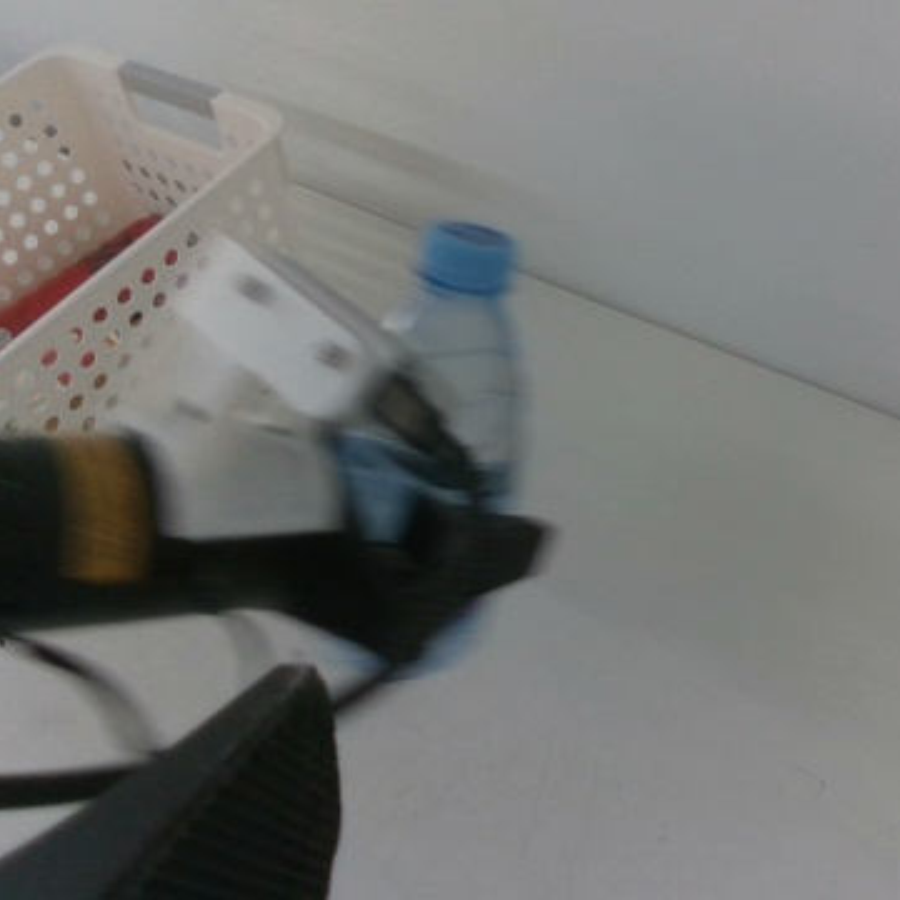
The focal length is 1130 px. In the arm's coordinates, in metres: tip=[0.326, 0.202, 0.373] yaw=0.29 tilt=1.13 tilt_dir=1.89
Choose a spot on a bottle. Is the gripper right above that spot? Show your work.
Bottle: pixel (453, 323)
Going straight down, the gripper lands: below the picture
Gap right in the picture: about -0.065 m
Gap up in the picture: about 0.221 m
Picture right, in the arm's axes = (cos(yaw), sin(yaw)) = (cos(0.29), sin(0.29)) = (0.958, 0.286)
Picture up, in the arm's axes = (-sin(yaw), cos(yaw)) = (-0.286, 0.958)
Move = gap right * picture right + gap up * picture up = -0.065 * (0.958, 0.286) + 0.221 * (-0.286, 0.958) = (-0.125, 0.193) m
Goal = tip + move = (0.326, 0.202) + (-0.125, 0.193) = (0.201, 0.395) m
Length of the move = sqrt((-0.125)^2 + 0.193^2) = 0.230 m
Lined up (within 0.02 m)? 0.230 >= 0.02, so no
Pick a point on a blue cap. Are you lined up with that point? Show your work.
Blue cap: pixel (471, 253)
Going straight down, the gripper lands: below the picture
Gap right in the picture: about -0.055 m
Gap up in the picture: about 0.222 m
Picture right, in the arm's axes = (cos(yaw), sin(yaw)) = (cos(0.29), sin(0.29)) = (0.958, 0.286)
Picture up, in the arm's axes = (-sin(yaw), cos(yaw)) = (-0.286, 0.958)
Move = gap right * picture right + gap up * picture up = -0.055 * (0.958, 0.286) + 0.222 * (-0.286, 0.958) = (-0.116, 0.197) m
Goal = tip + move = (0.326, 0.202) + (-0.116, 0.197) = (0.210, 0.399) m
Length of the move = sqrt((-0.116)^2 + 0.197^2) = 0.229 m
Lined up (within 0.02 m)? 0.229 >= 0.02, so no
